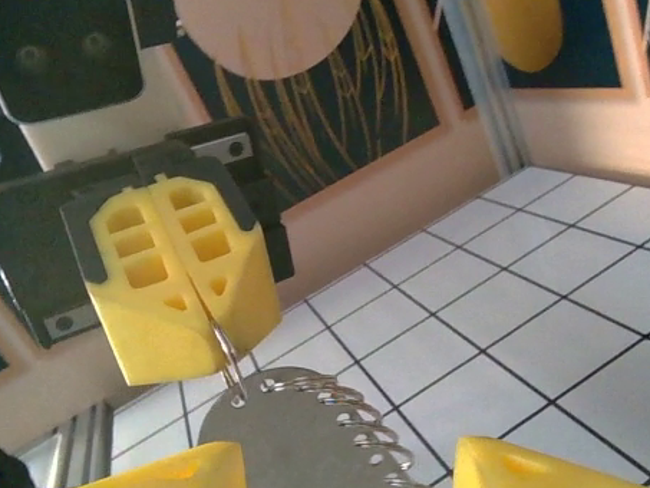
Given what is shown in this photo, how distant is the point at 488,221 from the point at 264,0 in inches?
16.48

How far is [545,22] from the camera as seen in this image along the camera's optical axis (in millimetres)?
718

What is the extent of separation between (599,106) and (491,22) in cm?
21.3

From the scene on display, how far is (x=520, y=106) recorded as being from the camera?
2.810 feet

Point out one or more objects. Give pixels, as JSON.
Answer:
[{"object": "coil", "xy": [380, 434]}]

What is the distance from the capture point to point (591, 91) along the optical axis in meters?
0.707

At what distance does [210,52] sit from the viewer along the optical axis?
748 mm

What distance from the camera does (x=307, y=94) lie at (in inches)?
31.51

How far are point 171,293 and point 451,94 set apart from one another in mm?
791

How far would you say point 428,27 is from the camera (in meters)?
0.831

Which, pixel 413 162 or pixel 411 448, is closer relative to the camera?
pixel 411 448

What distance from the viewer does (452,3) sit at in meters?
0.820

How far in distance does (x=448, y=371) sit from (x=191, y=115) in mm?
469

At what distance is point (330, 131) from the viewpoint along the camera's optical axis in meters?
0.823

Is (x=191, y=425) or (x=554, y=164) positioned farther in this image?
(x=554, y=164)

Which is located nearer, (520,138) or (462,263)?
(462,263)

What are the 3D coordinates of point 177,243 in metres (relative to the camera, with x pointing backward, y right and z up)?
(-0.163, -0.042, 0.000)

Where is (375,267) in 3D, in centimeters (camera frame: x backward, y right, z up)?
(-79.5, 7.1, -3.4)
